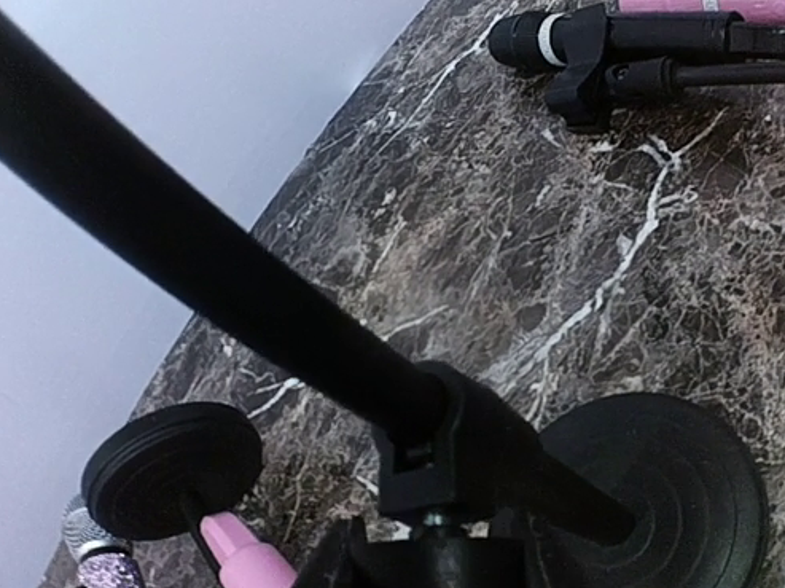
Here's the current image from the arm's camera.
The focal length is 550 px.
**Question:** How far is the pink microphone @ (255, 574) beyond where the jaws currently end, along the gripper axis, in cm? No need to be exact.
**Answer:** 6 centimetres

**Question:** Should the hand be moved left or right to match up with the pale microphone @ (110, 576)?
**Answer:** left

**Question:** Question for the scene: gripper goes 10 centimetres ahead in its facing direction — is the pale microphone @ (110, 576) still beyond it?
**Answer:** nope

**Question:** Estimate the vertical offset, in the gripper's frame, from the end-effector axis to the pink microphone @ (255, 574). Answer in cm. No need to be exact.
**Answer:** 12 centimetres down

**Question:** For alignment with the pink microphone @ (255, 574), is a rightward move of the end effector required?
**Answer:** nope

